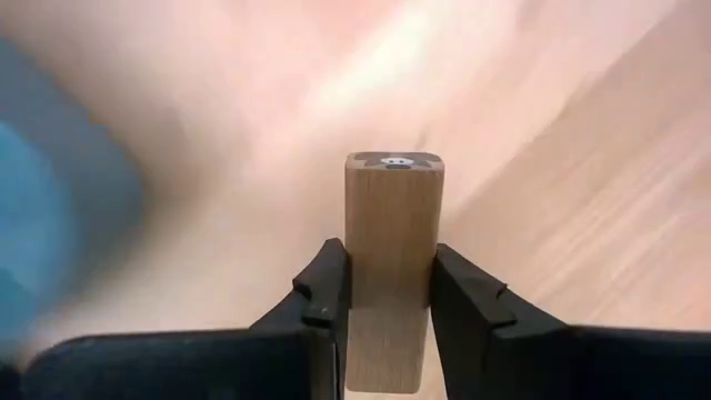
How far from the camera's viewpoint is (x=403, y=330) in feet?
0.33

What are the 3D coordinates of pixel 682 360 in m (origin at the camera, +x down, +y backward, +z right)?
(0.016, -0.036, 0.033)

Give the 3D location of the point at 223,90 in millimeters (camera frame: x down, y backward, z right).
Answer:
(-52, -164, -61)

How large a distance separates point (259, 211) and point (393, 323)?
9.7 centimetres

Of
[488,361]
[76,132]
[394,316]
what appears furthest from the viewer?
[76,132]

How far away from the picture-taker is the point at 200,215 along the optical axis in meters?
0.17

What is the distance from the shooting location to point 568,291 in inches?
7.52

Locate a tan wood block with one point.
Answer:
(391, 256)

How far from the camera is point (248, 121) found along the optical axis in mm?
166

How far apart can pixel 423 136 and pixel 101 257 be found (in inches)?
6.46

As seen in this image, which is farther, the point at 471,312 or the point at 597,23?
the point at 597,23

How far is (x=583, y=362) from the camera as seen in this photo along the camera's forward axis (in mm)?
46

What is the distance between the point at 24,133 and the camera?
15.9 cm

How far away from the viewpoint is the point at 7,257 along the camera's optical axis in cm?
16.6

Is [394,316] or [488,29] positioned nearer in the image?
[394,316]

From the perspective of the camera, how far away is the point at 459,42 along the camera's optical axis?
0.554 feet

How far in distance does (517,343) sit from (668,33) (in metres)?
0.20

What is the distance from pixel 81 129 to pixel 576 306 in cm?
26.0
